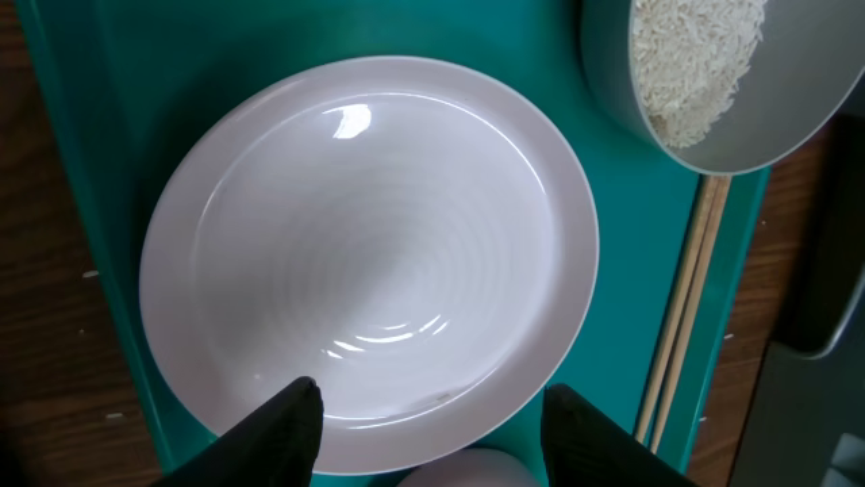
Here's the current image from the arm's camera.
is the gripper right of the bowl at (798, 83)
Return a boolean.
False
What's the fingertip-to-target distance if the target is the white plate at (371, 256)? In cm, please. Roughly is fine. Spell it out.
Ten centimetres.
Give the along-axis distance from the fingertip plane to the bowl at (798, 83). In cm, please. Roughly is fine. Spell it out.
Twelve centimetres.
